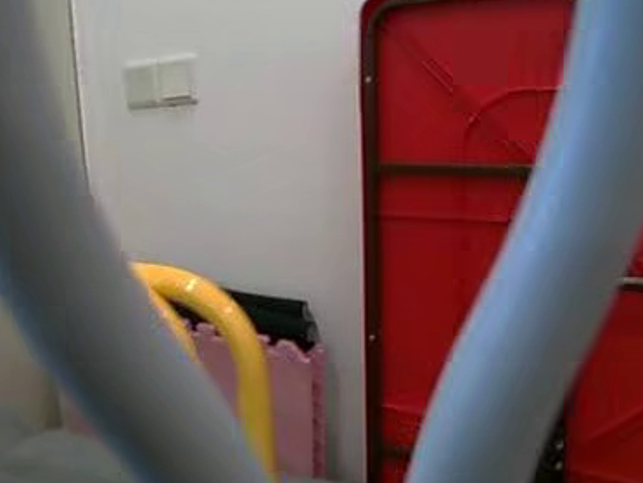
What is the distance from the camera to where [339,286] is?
1119 millimetres

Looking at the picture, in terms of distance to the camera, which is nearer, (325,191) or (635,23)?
(635,23)

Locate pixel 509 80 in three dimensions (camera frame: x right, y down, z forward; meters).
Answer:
(0.226, -0.197, 0.872)

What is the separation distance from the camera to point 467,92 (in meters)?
0.90

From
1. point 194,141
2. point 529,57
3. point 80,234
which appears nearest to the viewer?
point 80,234

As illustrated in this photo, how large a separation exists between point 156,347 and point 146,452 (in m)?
0.01

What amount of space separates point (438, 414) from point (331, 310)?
3.449 ft

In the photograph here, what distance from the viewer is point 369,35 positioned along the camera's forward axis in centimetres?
91.2

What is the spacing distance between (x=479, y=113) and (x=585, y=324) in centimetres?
85.5

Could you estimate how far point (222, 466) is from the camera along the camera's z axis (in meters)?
0.08

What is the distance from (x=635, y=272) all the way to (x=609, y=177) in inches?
34.98

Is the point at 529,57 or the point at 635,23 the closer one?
the point at 635,23

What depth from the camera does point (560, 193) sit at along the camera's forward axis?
0.07 meters

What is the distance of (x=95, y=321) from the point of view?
2.73 inches

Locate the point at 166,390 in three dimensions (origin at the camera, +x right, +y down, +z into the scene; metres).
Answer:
(-0.017, 0.016, 0.076)

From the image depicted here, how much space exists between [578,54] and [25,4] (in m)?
0.06

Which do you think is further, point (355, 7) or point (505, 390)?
point (355, 7)

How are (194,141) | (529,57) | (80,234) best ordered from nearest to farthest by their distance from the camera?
(80,234)
(529,57)
(194,141)

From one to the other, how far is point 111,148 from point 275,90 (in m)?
0.38

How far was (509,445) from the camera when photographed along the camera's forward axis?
8.5 cm

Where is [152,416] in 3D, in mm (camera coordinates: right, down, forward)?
(-19, 19, 75)

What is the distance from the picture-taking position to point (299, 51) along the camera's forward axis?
1.04 m

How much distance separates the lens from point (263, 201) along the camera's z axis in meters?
1.14
